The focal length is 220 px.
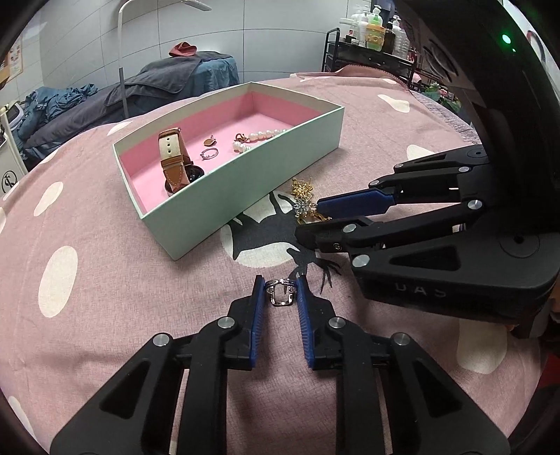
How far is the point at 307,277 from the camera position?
129mm

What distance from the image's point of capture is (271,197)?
0.175 m

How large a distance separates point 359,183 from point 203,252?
0.464 feet

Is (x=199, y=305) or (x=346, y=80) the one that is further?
(x=346, y=80)

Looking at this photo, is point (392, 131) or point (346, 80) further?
point (346, 80)

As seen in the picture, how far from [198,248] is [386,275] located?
12.3 cm

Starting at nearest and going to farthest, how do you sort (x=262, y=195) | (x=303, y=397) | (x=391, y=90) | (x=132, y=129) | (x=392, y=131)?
(x=303, y=397), (x=262, y=195), (x=392, y=131), (x=132, y=129), (x=391, y=90)

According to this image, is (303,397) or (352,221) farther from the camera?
(352,221)

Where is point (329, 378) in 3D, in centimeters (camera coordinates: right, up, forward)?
(2.5, -7.6, 8.6)

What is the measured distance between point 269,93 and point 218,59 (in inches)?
32.62

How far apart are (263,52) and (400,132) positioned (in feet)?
4.011

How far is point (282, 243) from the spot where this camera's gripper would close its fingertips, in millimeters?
28

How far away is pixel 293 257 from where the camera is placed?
13.9 centimetres

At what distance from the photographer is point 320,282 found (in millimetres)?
125

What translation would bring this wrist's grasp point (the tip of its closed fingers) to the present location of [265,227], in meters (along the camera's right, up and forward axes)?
(-0.010, 0.034, 0.026)

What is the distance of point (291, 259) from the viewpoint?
13.8 cm

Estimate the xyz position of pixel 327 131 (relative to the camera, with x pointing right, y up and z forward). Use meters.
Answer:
(0.045, 0.089, 0.186)

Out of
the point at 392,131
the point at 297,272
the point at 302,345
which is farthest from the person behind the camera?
the point at 392,131

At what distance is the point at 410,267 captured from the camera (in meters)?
0.061

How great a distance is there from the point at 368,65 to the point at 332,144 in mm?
762

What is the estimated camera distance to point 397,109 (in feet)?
0.951

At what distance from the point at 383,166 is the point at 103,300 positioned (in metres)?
0.269

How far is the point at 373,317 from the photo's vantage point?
0.107 metres

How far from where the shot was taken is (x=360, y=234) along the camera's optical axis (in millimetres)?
94

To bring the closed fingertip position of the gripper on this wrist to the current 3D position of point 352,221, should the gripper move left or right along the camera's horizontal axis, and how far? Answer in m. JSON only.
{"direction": "right", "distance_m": 0.039}

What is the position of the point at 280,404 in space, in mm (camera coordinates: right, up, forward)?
(1, -86, 77)

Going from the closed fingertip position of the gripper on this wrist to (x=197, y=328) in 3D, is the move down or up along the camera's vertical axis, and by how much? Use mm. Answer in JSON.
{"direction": "down", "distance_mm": 23}
